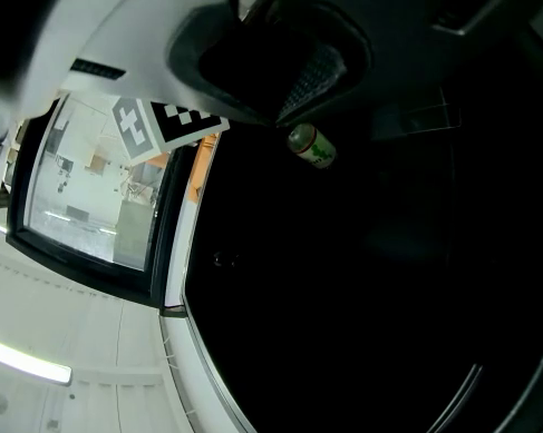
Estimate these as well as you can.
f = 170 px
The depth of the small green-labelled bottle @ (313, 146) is 300 millimeters.
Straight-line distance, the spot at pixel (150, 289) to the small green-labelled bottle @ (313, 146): 375 millimeters.
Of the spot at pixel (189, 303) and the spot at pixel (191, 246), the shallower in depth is the spot at pixel (189, 303).
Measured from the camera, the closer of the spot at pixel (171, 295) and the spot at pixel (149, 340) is the spot at pixel (171, 295).
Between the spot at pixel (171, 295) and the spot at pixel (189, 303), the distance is 45 millimeters.
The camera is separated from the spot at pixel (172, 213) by 235 millimeters.
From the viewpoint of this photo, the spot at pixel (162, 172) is 251 millimeters away.
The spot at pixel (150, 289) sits 226 millimeters from the camera.
